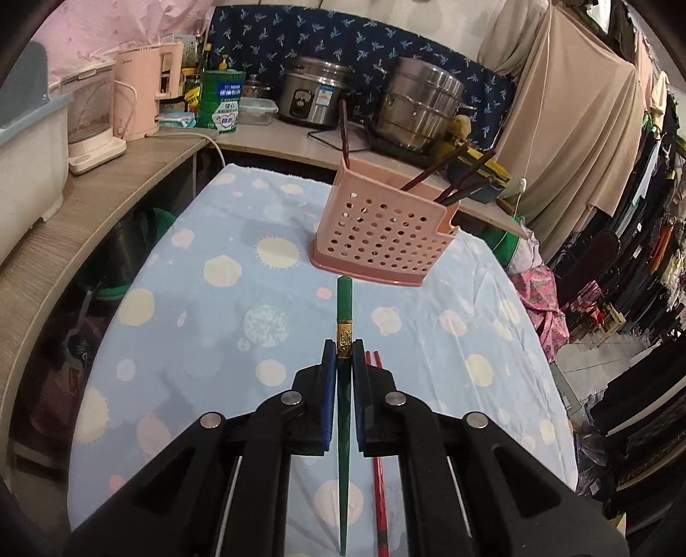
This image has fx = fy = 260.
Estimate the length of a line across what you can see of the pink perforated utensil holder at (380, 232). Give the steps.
True span ≈ 15.7 cm
Opposite edges: (369, 280), (406, 175)
Span in the image = √((406 − 369)² + (280 − 175)²) = 111 px
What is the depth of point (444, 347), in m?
0.328
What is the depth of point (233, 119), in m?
0.585
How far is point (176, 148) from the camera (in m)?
0.423
